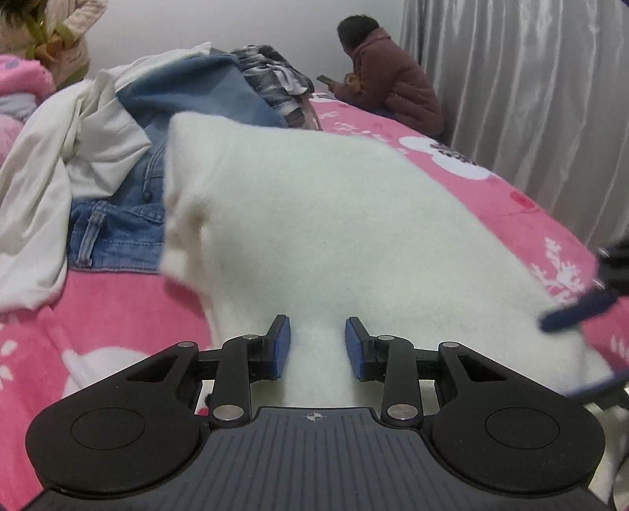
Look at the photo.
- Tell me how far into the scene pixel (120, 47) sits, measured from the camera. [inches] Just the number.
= 41.2
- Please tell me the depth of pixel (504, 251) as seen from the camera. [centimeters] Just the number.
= 18.7
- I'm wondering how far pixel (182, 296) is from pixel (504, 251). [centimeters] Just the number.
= 23.3
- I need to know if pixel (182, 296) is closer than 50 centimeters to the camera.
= Yes.
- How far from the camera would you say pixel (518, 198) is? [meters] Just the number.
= 0.366
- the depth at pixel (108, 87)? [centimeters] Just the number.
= 22.9
